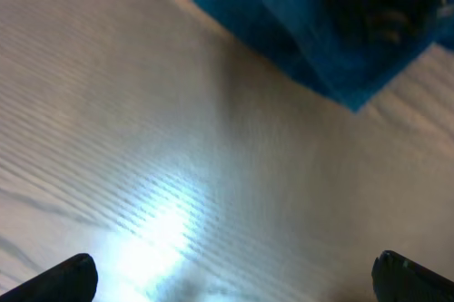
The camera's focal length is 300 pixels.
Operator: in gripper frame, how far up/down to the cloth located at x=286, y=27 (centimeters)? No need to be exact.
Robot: 7 cm up
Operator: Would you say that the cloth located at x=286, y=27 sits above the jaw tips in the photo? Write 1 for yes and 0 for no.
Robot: 1
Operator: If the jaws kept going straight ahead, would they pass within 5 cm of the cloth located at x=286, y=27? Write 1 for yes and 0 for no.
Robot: 0
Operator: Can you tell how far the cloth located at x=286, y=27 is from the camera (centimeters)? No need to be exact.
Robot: 21 cm
